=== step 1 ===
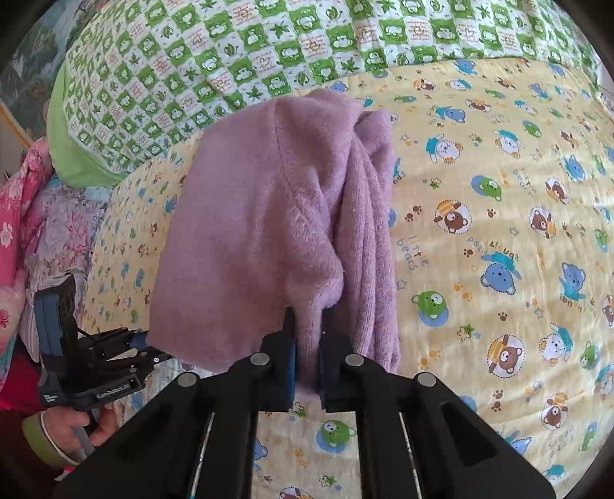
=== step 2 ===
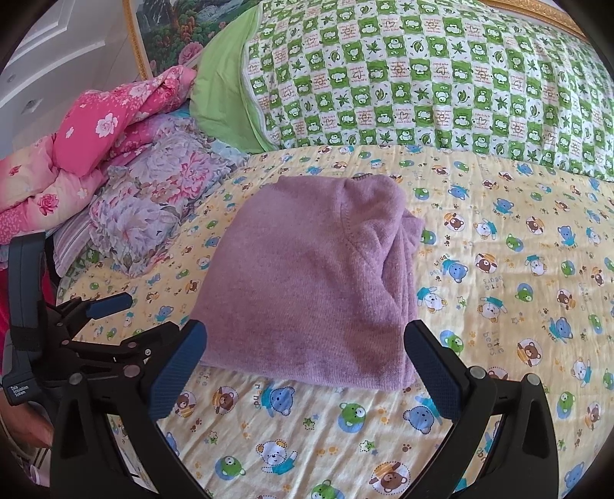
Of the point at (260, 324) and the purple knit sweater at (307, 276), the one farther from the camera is the purple knit sweater at (307, 276).
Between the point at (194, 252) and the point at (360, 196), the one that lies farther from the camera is the point at (194, 252).
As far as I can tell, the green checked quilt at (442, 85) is 29 centimeters from the camera.
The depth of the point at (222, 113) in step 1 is 35 centimeters.
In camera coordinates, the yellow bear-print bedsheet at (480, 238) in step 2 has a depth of 25 centimeters.
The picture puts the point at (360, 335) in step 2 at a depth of 17 centimeters.
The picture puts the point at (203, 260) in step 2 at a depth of 39 centimeters.
